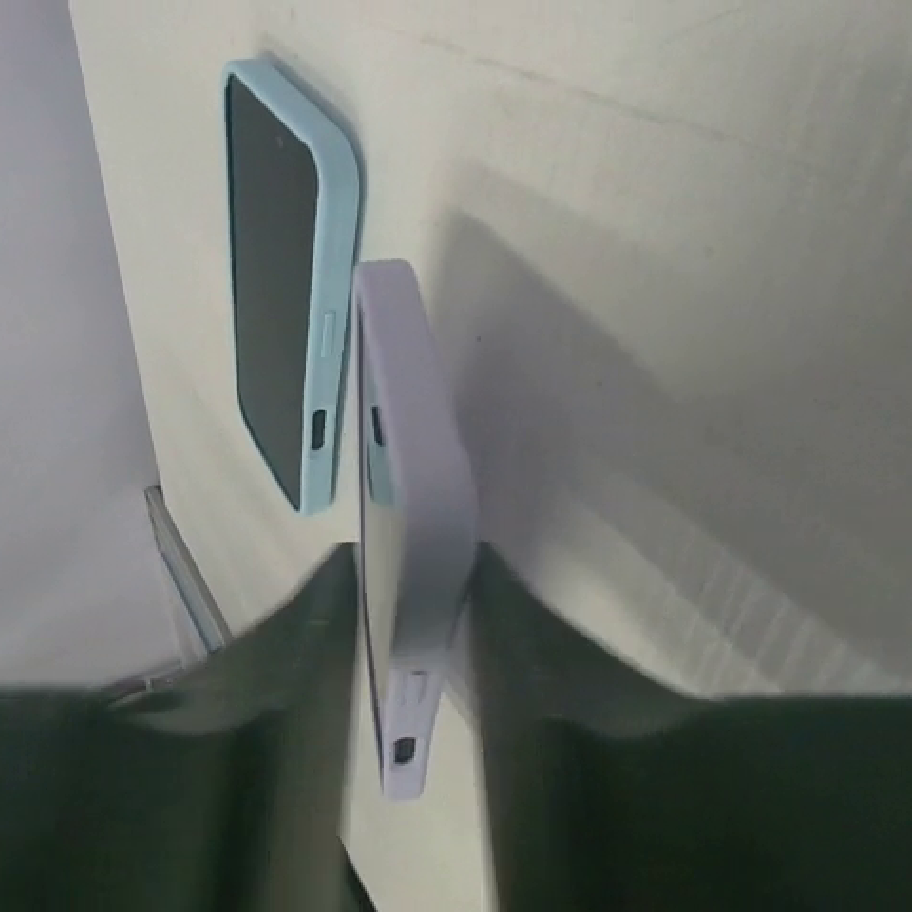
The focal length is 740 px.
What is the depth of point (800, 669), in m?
0.120
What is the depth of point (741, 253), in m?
0.108
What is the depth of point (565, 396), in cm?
15.1
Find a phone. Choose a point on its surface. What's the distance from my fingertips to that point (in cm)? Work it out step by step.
Where the fingertips would meet: at (415, 553), depth ≈ 14.9 cm
Phone: at (291, 162), depth ≈ 20.4 cm
Forward = object depth − fingertip depth = 20.4 − 14.9 = 5.5 cm
Right of the fingertips ≈ -3.5 cm
Down from the fingertips ≈ -10.1 cm
Straight-line distance = √(forward² + right² + down²) = √(5.5² + (-3.5)² + (-10.1)²) = 12.0 cm
